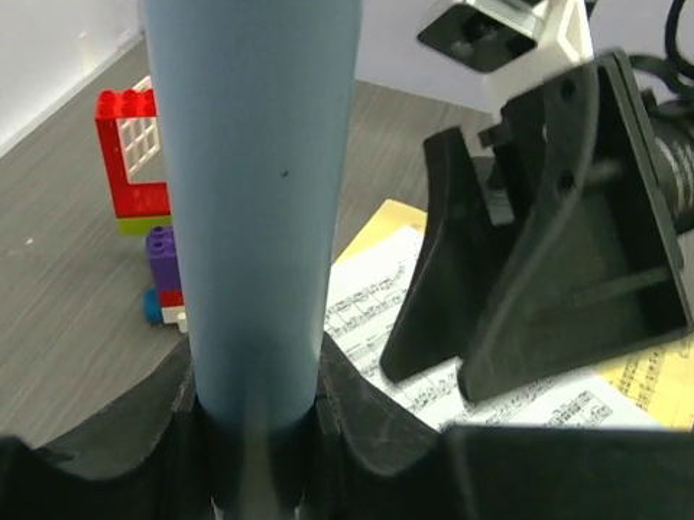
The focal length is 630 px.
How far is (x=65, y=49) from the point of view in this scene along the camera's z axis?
69.1 cm

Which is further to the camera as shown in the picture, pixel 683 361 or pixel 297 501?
pixel 683 361

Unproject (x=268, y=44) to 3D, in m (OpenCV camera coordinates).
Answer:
(-0.007, -0.019, 0.054)

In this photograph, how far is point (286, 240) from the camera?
0.231 feet

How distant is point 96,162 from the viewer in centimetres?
62.0

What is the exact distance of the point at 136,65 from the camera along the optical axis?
2.471 feet

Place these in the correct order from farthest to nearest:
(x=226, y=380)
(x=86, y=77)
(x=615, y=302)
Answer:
(x=86, y=77), (x=615, y=302), (x=226, y=380)

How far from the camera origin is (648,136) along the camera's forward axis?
0.221 meters

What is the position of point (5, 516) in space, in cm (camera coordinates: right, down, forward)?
(-2.1, 1.6, 3.6)

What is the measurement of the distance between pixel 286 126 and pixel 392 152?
628mm

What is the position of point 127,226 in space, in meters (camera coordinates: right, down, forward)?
(-0.178, -0.028, 0.487)

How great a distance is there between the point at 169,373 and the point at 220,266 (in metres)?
0.041

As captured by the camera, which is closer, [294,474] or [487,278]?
[294,474]

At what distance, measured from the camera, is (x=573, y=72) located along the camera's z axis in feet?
0.714

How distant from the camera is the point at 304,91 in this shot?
0.058m

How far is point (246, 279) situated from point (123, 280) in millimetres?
482

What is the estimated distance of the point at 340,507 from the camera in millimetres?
74

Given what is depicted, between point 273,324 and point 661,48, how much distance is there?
0.712 metres

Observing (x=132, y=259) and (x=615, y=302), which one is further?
(x=132, y=259)

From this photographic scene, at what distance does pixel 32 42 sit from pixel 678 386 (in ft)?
2.266

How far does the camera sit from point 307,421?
0.102 m

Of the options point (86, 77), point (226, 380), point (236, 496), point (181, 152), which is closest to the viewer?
point (181, 152)
